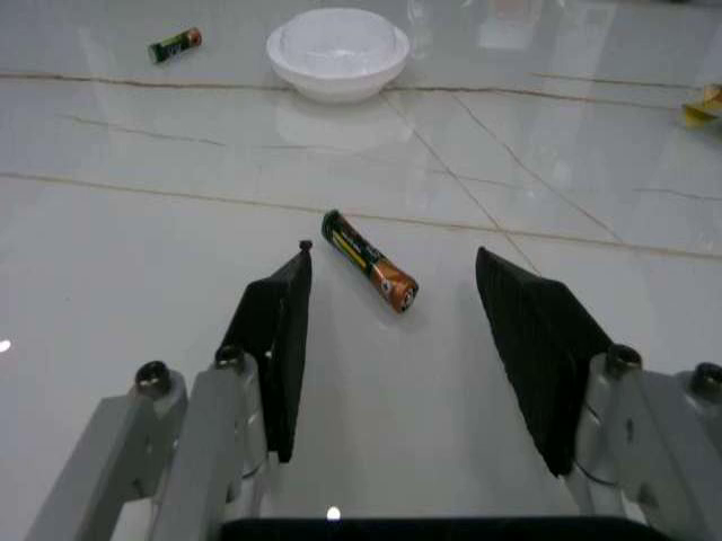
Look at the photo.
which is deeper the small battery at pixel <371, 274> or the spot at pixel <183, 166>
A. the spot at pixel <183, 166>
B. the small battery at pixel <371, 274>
A
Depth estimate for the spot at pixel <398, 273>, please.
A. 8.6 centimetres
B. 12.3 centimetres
B
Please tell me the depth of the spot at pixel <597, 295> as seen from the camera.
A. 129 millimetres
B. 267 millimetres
A
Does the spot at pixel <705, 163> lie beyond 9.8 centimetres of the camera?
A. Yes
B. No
A
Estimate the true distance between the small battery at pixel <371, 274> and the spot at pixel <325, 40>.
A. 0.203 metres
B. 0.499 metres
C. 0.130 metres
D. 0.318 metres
A
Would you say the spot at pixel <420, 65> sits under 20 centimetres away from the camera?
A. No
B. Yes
A
